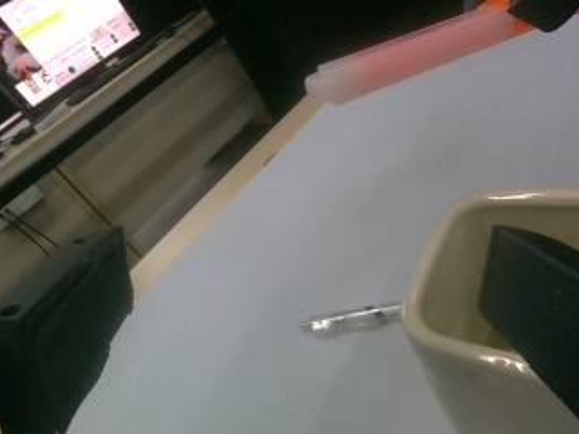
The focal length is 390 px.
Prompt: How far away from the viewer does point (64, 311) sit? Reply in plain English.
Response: The camera's distance to point (64, 311) comes out to 0.06 metres.

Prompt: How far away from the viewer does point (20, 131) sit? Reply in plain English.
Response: The camera's distance to point (20, 131) comes out to 1.48 metres.

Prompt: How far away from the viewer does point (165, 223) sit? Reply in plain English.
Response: The camera's distance to point (165, 223) comes out to 1.72 metres.

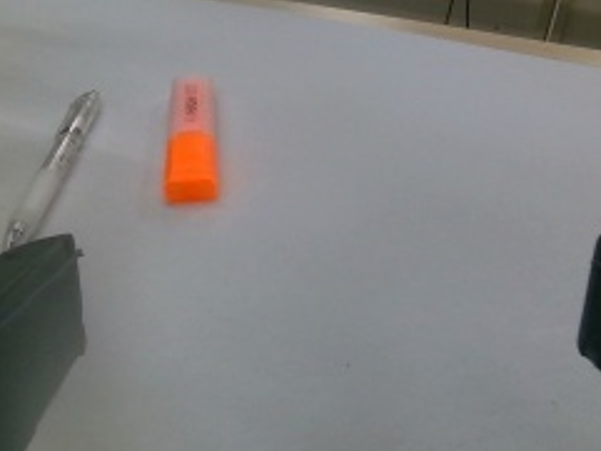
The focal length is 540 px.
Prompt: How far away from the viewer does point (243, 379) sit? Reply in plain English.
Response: The camera's distance to point (243, 379) comes out to 0.17 metres.

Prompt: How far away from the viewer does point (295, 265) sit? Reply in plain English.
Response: The camera's distance to point (295, 265) comes out to 0.21 metres.

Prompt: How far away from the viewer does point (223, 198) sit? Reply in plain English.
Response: The camera's distance to point (223, 198) comes out to 0.25 metres.

